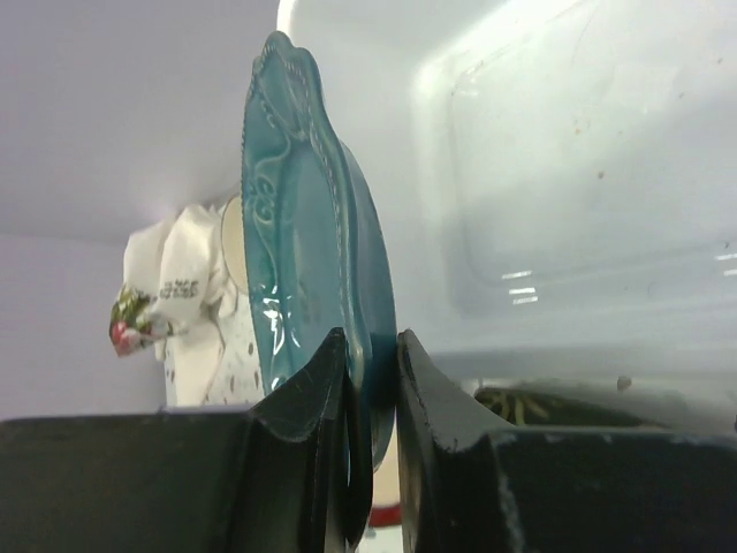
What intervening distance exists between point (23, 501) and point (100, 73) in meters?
0.554

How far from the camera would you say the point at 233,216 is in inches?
20.44

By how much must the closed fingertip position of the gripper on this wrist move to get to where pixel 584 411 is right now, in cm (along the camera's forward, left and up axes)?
(15.5, -14.1, -6.9)

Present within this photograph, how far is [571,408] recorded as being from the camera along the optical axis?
0.310 m

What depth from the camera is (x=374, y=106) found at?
394 mm

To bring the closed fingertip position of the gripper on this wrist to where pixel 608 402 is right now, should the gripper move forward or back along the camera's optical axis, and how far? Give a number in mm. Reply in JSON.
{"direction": "forward", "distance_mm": 158}

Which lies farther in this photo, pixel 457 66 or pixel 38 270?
pixel 38 270

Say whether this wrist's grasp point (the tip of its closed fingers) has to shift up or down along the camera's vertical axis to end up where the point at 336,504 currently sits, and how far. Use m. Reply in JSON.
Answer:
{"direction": "down", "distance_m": 0.022}

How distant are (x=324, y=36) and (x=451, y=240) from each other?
201mm

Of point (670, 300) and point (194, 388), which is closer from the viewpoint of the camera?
point (670, 300)

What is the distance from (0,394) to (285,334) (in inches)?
30.12

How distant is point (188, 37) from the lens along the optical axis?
1.425 feet

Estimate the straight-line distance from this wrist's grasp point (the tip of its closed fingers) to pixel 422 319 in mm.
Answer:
290

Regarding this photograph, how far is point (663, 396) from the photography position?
0.291 m

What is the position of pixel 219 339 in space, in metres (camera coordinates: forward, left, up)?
(0.719, 0.252, -0.088)

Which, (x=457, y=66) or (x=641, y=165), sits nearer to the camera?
(x=641, y=165)

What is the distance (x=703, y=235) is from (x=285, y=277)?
25.5 centimetres

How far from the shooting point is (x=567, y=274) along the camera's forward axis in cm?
33.7

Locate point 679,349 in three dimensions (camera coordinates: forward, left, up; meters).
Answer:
(0.286, -0.193, -0.042)

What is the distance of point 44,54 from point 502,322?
493 millimetres

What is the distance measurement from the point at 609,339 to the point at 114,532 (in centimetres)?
33.9

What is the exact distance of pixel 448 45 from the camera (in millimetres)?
404

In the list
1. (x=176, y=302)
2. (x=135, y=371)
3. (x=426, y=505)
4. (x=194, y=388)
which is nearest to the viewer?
(x=426, y=505)

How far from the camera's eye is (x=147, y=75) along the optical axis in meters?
0.474

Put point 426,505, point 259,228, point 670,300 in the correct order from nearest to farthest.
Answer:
point 426,505 < point 259,228 < point 670,300

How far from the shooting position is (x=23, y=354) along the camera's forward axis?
769mm

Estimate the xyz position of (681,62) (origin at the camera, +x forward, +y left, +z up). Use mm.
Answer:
(289, -196, 143)
